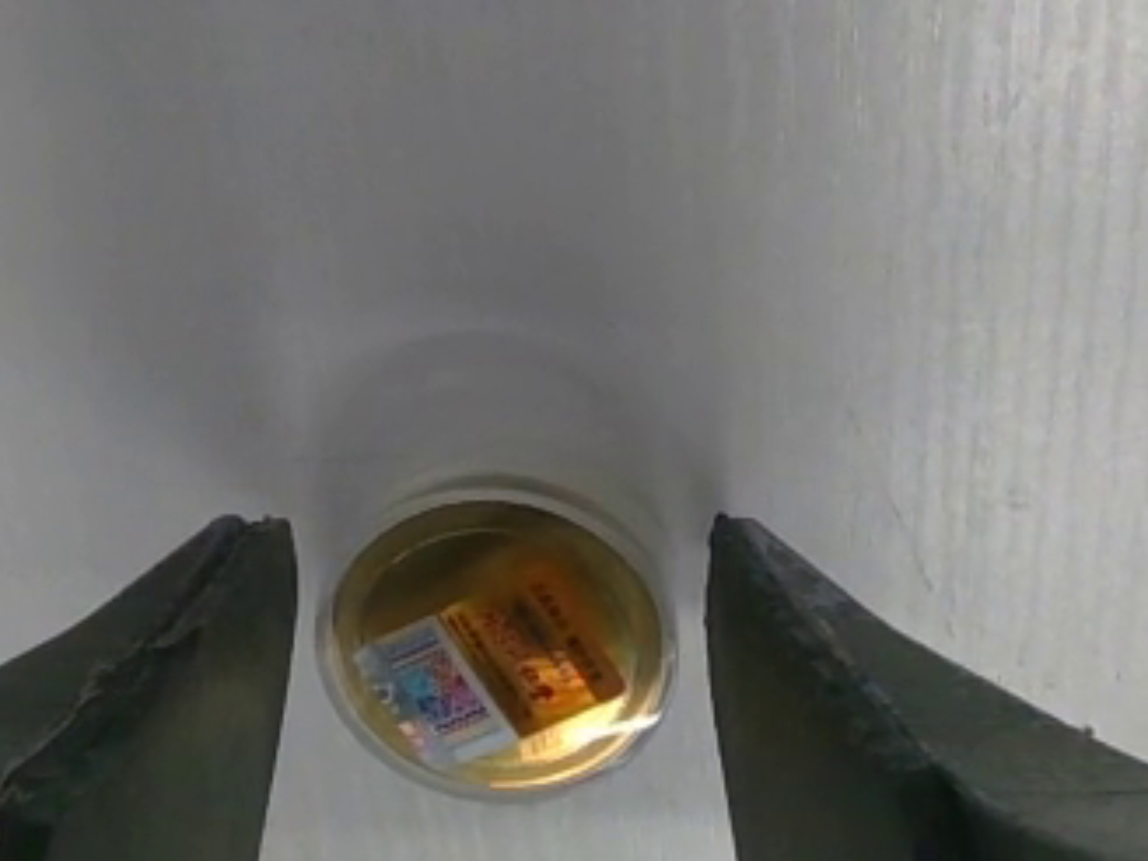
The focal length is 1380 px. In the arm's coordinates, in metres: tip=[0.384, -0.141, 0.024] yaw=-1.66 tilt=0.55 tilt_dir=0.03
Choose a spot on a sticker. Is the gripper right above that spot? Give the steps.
Sticker: pixel (414, 670)
Spot straight below the gripper: (492, 543)
Gap right in the image: about -0.007 m
Gap up in the image: about -0.009 m
Image right, in the arm's axes = (cos(yaw), sin(yaw)) = (cos(-1.66), sin(-1.66)) = (-0.089, -0.996)
Image up, in the arm's axes = (-sin(yaw), cos(yaw)) = (0.996, -0.089)
Move = gap right * image right + gap up * image up = -0.007 * (-0.089, -0.996) + (-0.009) * (0.996, -0.089) = (-0.008, 0.008) m
Goal = tip + move = (0.384, -0.141) + (-0.008, 0.008) = (0.376, -0.133) m
Length of the move = sqrt((-0.008)^2 + 0.008^2) = 0.011 m
Lined up (within 0.02 m)? 0.011 < 0.02, so yes
